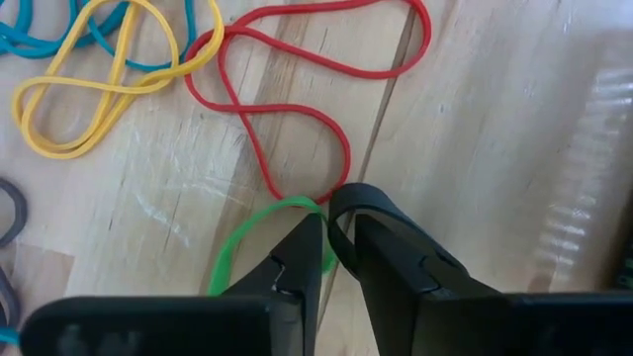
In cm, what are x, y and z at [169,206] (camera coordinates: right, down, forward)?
(-5.0, 1.0, 11.2)

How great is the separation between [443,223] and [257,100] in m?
0.082

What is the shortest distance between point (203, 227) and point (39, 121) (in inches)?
2.54

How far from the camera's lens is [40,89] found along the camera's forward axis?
0.342 feet

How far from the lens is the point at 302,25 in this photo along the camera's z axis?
0.114 meters

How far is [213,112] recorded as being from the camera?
0.368 ft

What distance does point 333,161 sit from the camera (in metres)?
0.117

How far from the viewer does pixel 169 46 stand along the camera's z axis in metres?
0.109

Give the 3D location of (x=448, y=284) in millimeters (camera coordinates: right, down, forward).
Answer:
(26, 21, 63)

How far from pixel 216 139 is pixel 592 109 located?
0.475 ft

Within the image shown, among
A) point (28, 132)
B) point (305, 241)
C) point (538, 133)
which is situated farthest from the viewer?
point (538, 133)

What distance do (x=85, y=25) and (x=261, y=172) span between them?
0.244 feet

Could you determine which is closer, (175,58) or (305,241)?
(305,241)

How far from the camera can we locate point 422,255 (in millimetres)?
76

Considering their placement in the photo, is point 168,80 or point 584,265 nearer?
point 168,80

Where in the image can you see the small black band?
(340, 222)

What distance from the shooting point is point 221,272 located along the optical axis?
11.4 cm

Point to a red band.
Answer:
[296,109]

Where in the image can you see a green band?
(247, 237)

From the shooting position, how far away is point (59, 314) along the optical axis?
0.110 feet
